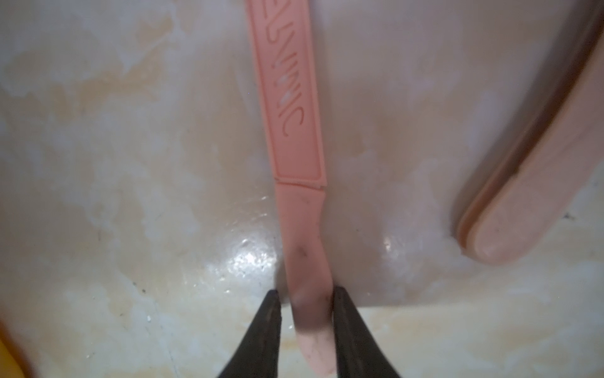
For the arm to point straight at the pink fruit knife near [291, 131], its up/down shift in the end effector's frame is 7.0 cm up.
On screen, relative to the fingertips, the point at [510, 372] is lower.
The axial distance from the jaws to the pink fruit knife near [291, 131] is 1.6 cm.
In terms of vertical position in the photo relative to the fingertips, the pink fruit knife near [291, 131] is further up.
